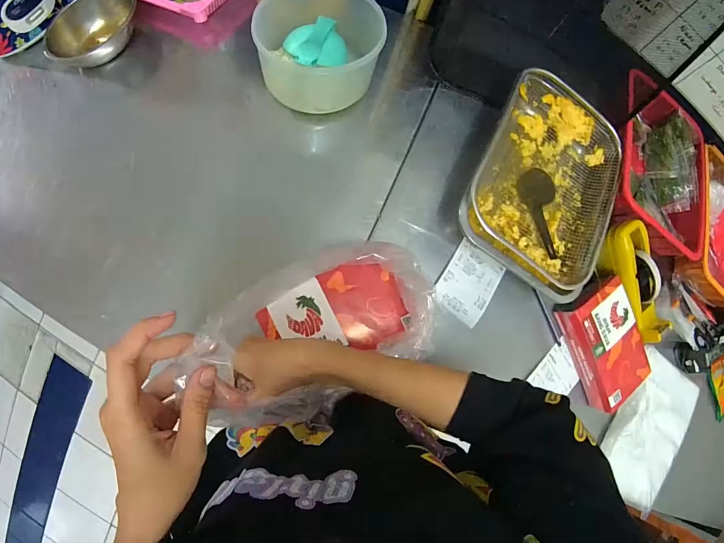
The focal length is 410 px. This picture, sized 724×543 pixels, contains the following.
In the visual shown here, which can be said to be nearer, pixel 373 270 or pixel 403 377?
pixel 403 377

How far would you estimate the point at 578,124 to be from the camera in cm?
54.4

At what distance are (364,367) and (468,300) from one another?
0.801 ft

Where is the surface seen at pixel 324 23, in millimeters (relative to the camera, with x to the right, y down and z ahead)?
(-37, -323, 459)

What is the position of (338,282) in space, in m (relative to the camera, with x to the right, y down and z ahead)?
(-0.027, 0.012, 0.454)

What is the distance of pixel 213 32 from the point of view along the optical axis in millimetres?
562

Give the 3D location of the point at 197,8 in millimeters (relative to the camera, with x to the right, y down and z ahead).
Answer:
(-229, -405, 484)

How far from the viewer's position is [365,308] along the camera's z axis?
456 mm

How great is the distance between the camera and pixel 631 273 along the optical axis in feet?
1.660

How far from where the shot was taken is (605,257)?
56.6 cm

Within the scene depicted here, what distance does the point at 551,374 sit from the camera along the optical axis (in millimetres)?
547

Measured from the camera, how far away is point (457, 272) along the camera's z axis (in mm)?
536

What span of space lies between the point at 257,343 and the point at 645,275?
1.827ft

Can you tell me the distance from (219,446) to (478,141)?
0.570m

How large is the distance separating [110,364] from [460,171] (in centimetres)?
53.5

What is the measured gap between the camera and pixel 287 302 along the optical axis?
446mm

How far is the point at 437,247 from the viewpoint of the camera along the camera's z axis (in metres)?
0.557

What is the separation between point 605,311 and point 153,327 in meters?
0.555

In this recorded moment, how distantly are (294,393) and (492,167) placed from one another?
0.393 m
